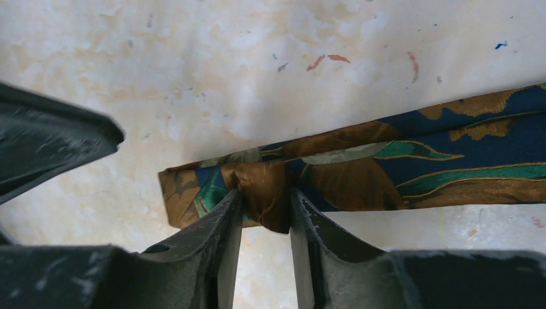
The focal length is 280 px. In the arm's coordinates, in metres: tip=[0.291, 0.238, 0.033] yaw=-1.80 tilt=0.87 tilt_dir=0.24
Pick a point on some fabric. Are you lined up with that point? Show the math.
Fabric: pixel (450, 154)
Where the gripper would land if lowered straight down: (265, 194)
Offset right in the image ~ 0.083 m
Offset up in the image ~ 0.026 m
Image right, in the arm's axes = (cos(yaw), sin(yaw)) = (cos(-1.80), sin(-1.80)) = (-0.227, -0.974)
Image up, in the arm's axes = (-sin(yaw), cos(yaw)) = (0.974, -0.227)
Move = offset right * image right + offset up * image up = 0.083 * (-0.227, -0.974) + 0.026 * (0.974, -0.227) = (0.006, -0.087) m
Target = tip + move = (0.291, 0.238) + (0.006, -0.087) = (0.297, 0.151) m
Distance to move = sqrt(0.006**2 + (-0.087)**2) = 0.087 m
Lined up (within 0.02 m)? 0.087 >= 0.02, so no
